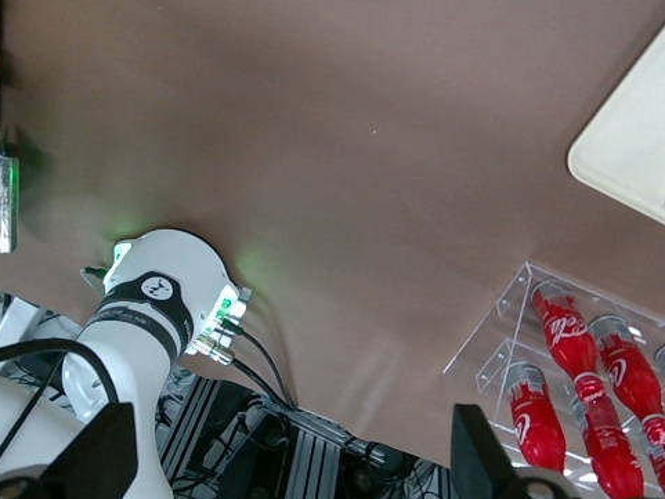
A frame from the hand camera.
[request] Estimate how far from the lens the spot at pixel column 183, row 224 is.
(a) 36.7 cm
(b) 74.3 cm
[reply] b
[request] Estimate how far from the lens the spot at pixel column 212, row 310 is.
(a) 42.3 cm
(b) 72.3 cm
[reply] b
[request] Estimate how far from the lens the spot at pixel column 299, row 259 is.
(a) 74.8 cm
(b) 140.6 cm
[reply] a
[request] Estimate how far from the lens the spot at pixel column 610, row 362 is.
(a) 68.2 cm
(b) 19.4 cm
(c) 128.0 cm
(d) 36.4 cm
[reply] a
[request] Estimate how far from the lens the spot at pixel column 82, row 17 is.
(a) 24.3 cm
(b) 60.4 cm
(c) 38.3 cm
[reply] b
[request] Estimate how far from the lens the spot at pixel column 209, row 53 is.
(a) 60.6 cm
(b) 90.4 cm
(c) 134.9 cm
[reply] a
